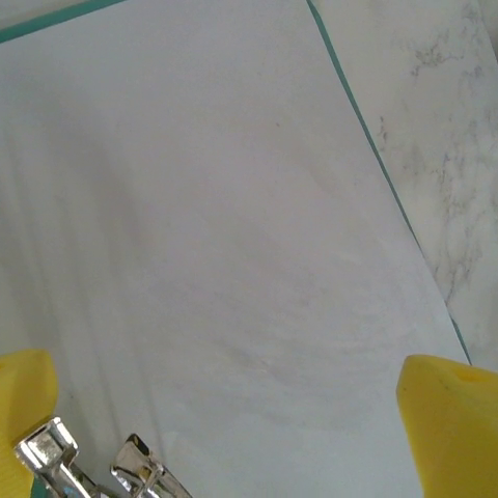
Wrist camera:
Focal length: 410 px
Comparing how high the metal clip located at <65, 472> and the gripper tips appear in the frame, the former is lower.
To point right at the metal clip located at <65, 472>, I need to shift 43 mm to the left and 32 mm down.
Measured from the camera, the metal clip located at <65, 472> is 107 mm away.
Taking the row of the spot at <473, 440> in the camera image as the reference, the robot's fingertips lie above it.
